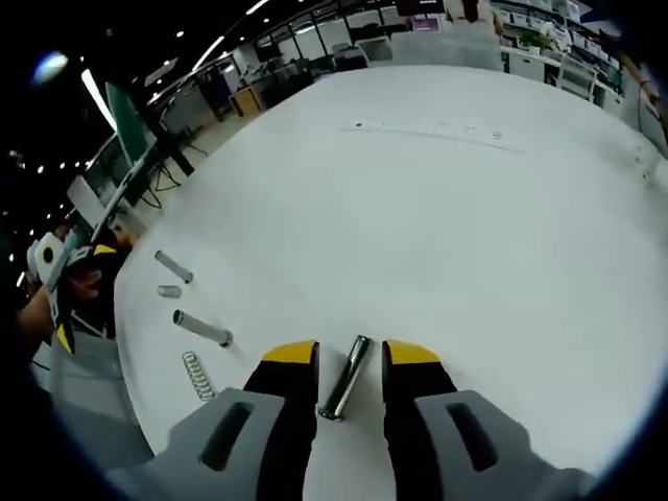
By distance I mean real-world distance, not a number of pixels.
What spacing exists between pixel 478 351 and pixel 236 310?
19.9 centimetres

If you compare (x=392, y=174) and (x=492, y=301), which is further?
(x=392, y=174)

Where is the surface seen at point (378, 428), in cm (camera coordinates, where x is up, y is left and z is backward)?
(-11.0, -2.1, -9.9)

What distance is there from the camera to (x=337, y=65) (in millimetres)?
3230

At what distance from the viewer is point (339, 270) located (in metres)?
0.18

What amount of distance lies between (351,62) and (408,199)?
4398 millimetres

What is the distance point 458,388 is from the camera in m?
0.10

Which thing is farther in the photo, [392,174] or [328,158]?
[328,158]

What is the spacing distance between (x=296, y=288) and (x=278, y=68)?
5.49 m

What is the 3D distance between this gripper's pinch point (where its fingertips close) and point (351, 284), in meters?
0.05

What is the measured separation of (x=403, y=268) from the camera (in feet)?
0.53

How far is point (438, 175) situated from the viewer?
20.9cm

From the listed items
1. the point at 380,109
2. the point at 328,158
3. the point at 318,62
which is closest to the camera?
the point at 328,158

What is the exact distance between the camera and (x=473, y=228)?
161 millimetres

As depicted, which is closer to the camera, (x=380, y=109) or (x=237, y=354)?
(x=237, y=354)

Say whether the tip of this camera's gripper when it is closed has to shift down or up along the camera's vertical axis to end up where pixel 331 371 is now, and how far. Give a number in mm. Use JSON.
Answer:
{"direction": "down", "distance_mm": 21}

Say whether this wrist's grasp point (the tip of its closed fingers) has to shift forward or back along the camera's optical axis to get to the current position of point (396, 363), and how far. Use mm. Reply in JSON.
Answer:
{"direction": "back", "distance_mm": 43}

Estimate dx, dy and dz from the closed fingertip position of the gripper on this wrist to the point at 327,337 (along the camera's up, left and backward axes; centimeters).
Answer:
(-0.2, 1.5, -2.1)

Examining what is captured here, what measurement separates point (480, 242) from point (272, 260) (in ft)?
0.61

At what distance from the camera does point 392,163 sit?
24.4 cm

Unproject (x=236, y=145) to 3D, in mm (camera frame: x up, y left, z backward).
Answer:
(275, 290, -508)

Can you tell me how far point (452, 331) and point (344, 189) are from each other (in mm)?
179

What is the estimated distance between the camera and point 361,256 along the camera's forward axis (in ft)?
0.59

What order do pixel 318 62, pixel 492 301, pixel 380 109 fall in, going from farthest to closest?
1. pixel 318 62
2. pixel 380 109
3. pixel 492 301

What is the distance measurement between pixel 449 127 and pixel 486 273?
0.790ft

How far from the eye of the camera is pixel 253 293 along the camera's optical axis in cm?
19.0

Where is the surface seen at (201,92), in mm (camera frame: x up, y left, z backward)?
(3749, 3423, -3557)
